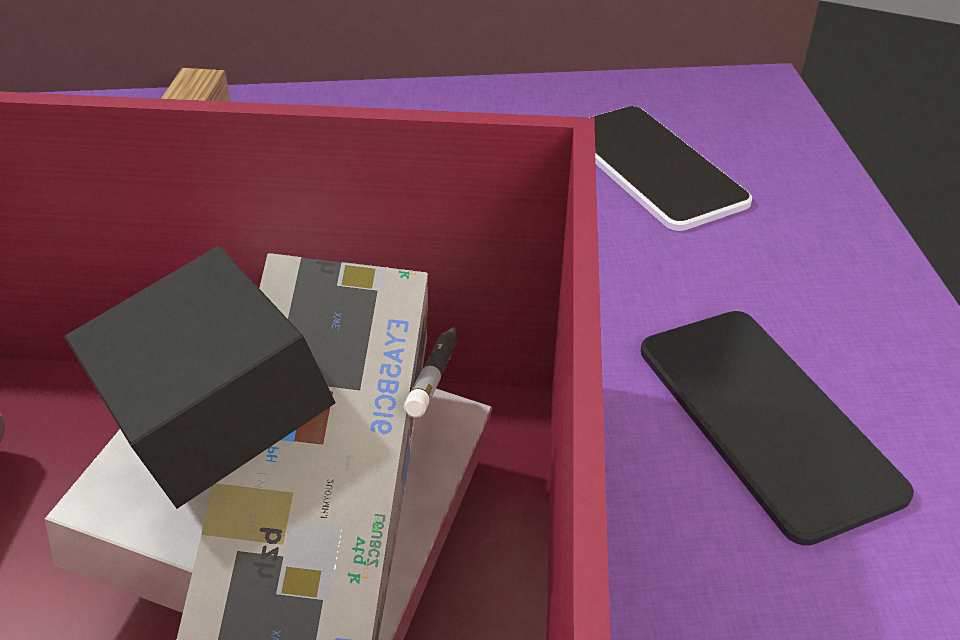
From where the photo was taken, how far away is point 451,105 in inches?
31.50

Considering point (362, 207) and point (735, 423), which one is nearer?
point (362, 207)

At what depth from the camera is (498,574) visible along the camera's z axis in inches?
18.51

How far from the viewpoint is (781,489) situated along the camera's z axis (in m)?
0.503

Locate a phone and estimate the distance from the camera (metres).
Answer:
(664, 171), 0.717 metres

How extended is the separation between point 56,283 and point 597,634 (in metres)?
0.388

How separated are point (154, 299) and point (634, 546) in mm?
252

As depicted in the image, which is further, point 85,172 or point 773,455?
point 773,455

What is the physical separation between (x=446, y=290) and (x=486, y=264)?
28 millimetres

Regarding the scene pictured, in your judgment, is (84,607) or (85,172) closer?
(84,607)

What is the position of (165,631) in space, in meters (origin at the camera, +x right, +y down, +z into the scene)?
(-0.140, 0.139, 0.446)

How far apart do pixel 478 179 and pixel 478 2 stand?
0.373 m

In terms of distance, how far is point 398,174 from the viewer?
18.64 inches

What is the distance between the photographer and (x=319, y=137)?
0.463 meters

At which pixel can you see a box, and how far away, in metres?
[201,373], 0.358 metres

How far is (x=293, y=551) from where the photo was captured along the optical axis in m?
0.363

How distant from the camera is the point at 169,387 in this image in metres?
0.357

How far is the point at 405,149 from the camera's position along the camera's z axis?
0.464 meters

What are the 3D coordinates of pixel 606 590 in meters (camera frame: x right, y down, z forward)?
(0.034, 0.073, 0.271)
